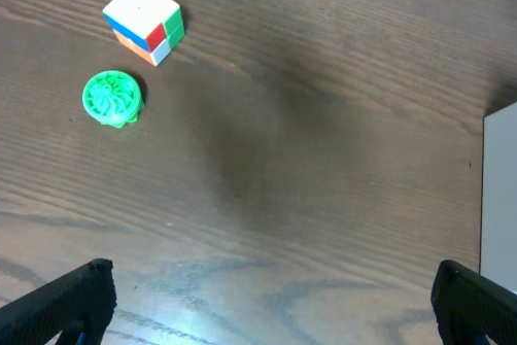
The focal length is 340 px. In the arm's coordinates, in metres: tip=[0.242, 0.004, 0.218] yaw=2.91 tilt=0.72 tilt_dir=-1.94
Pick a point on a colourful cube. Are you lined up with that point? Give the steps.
Colourful cube: pixel (141, 13)
Spot straight below the gripper: (236, 257)
Error right in the image ≈ -0.097 m
Error up in the image ≈ 0.215 m
Image right, in the arm's axes = (cos(yaw), sin(yaw)) = (cos(2.91), sin(2.91)) = (-0.973, 0.230)
Image up, in the arm's axes = (-sin(yaw), cos(yaw)) = (-0.230, -0.973)
Move = error right × image right + error up × image up = -0.097 × (-0.973, 0.230) + 0.215 × (-0.230, -0.973) = (0.045, -0.232) m
Target = tip + move = (0.242, 0.004) + (0.045, -0.232) = (0.287, -0.228) m
Length of the move = √(0.045² + (-0.232)²) = 0.236 m
Lined up (within 0.02 m)? 0.236 ≥ 0.02, so no
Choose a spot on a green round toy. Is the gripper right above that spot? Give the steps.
Green round toy: pixel (112, 99)
Spot straight below the gripper: (236, 257)
Error right in the image ≈ -0.122 m
Error up in the image ≈ 0.141 m
Image right, in the arm's axes = (cos(yaw), sin(yaw)) = (cos(2.91), sin(2.91)) = (-0.973, 0.230)
Image up, in the arm's axes = (-sin(yaw), cos(yaw)) = (-0.230, -0.973)
Move = error right × image right + error up × image up = -0.122 × (-0.973, 0.230) + 0.141 × (-0.230, -0.973) = (0.086, -0.165) m
Target = tip + move = (0.242, 0.004) + (0.086, -0.165) = (0.328, -0.161) m
Length of the move = √(0.086² + (-0.165)²) = 0.186 m
Lined up (within 0.02 m)? 0.186 ≥ 0.02, so no
